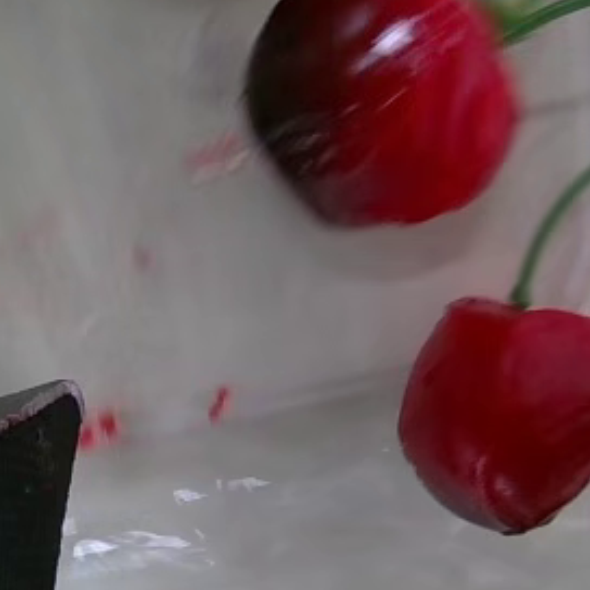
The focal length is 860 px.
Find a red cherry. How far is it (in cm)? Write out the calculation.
Pixel: (385, 109)
Edges: (257, 135), (500, 54)
Apparent span = √((500 - 257)² + (135 - 54)²) = 256 px
True span ≈ 3.1 cm
Depth = focal length × true span / apparent span = 860 × 3.1 / 256 = 10.4 cm
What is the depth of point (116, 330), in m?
0.12
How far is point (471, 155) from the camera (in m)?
0.10
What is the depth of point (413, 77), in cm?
9.7
